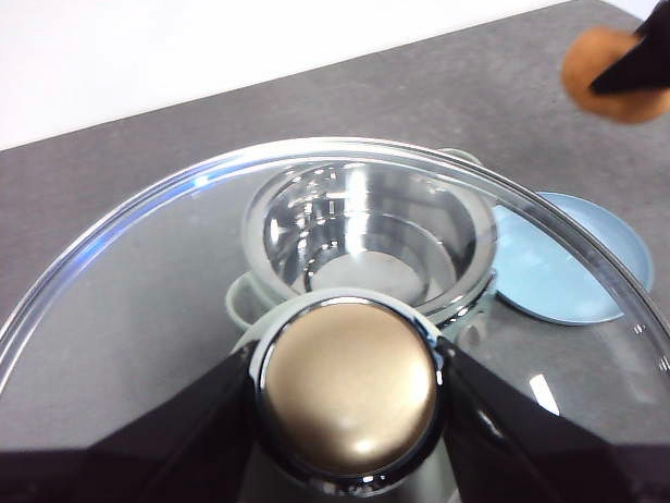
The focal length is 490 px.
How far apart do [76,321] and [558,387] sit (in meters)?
0.517

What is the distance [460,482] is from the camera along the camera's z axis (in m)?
0.105

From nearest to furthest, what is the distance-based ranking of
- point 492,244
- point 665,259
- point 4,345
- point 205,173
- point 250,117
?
point 4,345 < point 205,173 < point 492,244 < point 665,259 < point 250,117

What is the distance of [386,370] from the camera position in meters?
0.104

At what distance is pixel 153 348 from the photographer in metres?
0.532

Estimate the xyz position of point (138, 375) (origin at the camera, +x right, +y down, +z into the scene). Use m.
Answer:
(-0.200, 0.126, 0.511)

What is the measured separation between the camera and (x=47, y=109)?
2.497 ft

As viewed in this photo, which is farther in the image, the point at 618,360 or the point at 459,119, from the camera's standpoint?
the point at 459,119

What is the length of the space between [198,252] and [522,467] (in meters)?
0.575

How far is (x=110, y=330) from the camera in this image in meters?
0.550

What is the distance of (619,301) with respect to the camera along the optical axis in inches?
6.62

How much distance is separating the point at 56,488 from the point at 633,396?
1.784 ft

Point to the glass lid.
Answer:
(134, 320)

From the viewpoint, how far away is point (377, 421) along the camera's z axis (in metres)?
0.098

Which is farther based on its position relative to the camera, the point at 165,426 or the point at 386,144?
the point at 386,144

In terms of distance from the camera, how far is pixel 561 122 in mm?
775

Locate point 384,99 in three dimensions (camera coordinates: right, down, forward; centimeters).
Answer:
(8.4, -25.8, 84.0)

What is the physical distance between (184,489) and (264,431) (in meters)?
0.024
